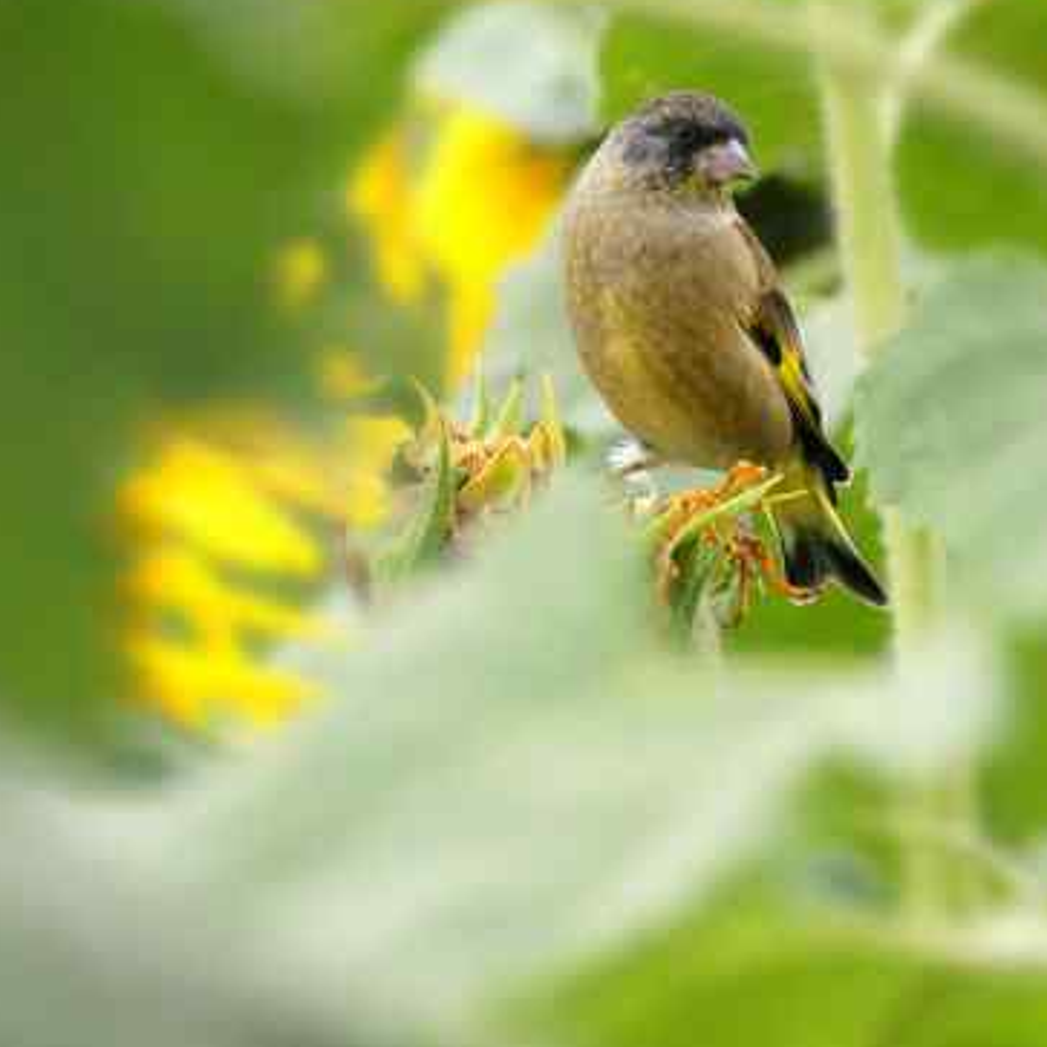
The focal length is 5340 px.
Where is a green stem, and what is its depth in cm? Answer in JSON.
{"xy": [889, 62], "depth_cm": 132.8}
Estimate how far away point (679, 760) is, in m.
1.194
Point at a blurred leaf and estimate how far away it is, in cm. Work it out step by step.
Position in the image: (526, 768)
Edges: (180, 866), (953, 653)
Apparent size = sqrt((953 - 180)^2 + (866 - 653)^2) = 802 px
Physical size: about 17.7 cm
Depth = focal length * physical size / apparent size = 5340 * 17.7 / 802 = 117.9 cm
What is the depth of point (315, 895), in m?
1.150
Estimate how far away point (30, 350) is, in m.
1.034
